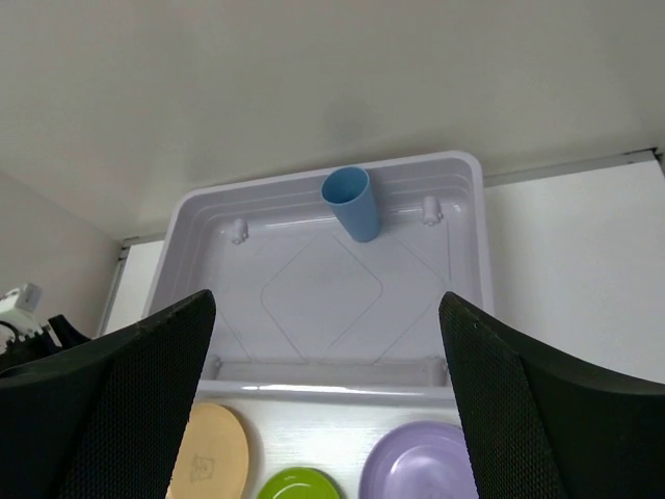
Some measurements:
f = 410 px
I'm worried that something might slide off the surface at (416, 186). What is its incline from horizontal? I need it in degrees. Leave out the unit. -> 83
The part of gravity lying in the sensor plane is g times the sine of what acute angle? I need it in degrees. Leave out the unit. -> 35
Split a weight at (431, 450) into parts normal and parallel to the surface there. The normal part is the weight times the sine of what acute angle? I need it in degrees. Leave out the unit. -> 89
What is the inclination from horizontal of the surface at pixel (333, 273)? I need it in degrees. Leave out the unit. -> 0
